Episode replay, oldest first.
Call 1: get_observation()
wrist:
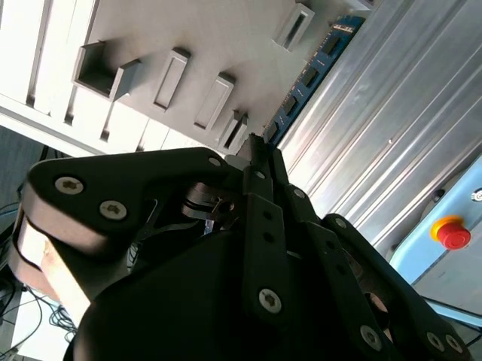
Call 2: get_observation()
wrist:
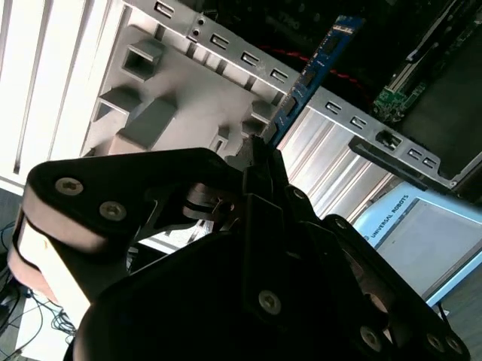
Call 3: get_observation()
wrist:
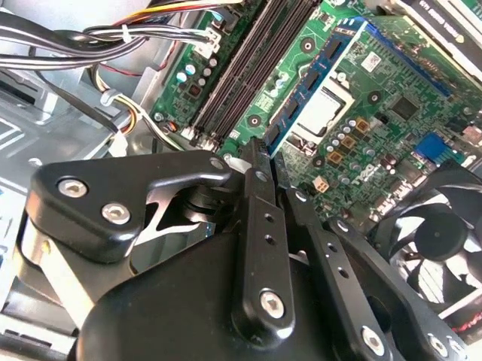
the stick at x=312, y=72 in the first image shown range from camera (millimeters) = 153
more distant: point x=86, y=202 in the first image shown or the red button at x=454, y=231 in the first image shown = red button at x=454, y=231 in the first image shown
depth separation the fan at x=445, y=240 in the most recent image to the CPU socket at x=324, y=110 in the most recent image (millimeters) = 54
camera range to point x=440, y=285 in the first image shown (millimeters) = 380
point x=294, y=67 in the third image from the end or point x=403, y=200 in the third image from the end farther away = point x=403, y=200 in the third image from the end
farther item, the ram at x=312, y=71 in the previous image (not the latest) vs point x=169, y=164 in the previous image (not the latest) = ram at x=312, y=71 in the previous image (not the latest)
